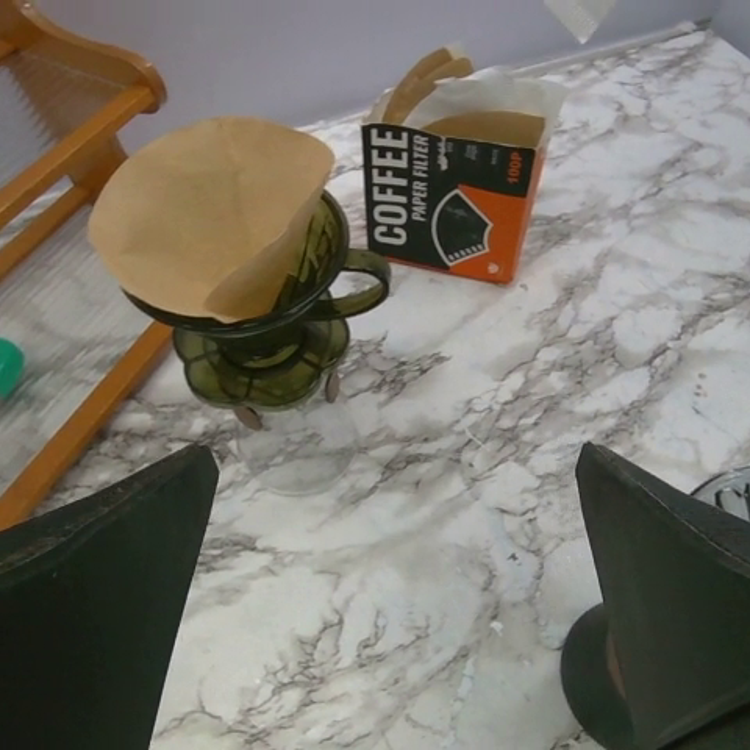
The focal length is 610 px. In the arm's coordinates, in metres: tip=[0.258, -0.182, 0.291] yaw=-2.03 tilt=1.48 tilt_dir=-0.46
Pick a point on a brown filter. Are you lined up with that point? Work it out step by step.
Brown filter: pixel (197, 225)
Where the gripper would land if it went straight down: (396, 669)
Gap right in the image ≈ -0.090 m
Gap up in the image ≈ 0.139 m
Image right, in the arm's axes = (cos(yaw), sin(yaw)) = (cos(-2.03), sin(-2.03)) = (-0.443, -0.896)
Image up, in the arm's axes = (-sin(yaw), cos(yaw)) = (0.896, -0.443)
Move = gap right × image right + gap up × image up = -0.090 × (-0.443, -0.896) + 0.139 × (0.896, -0.443) = (0.164, 0.019) m
Goal = tip + move = (0.258, -0.182) + (0.164, 0.019) = (0.422, -0.163) m
Distance to move = √(0.164² + 0.019²) = 0.165 m
Lined up (within 0.02 m)? 0.165 ≥ 0.02, so no
